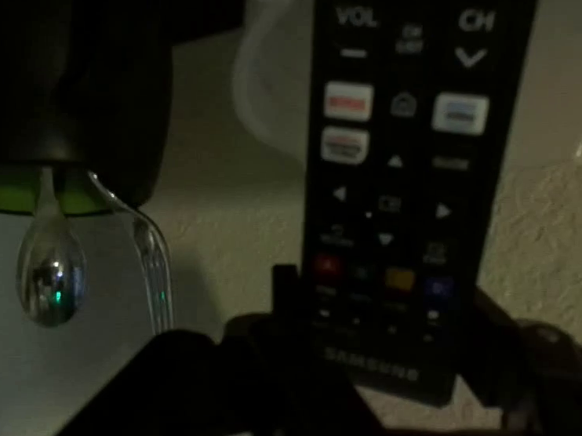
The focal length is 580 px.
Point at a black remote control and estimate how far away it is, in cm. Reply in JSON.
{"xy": [421, 30], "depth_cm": 11.5}
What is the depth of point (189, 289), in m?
0.31
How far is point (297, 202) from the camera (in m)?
0.29
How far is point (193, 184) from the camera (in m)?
0.31
